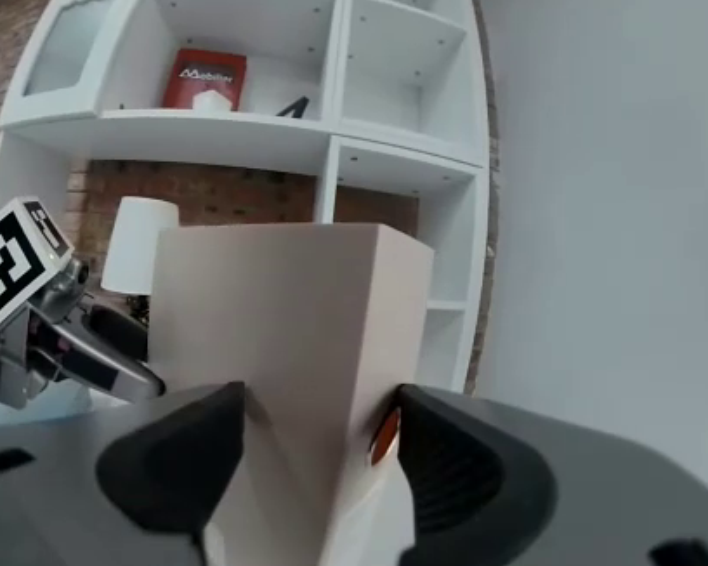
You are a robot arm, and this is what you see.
Prompt: Does the camera see the box near x=280, y=320 from a shorter distance than the point at x=144, y=297? Reply YES or NO.
Response: YES

Prompt: I'd like the distance from the camera to the point at x=426, y=337. No need to be exact.
Response: 58cm

Prompt: What's the distance to the point at x=462, y=51 from the camera position? No need to be exact.
Response: 44cm

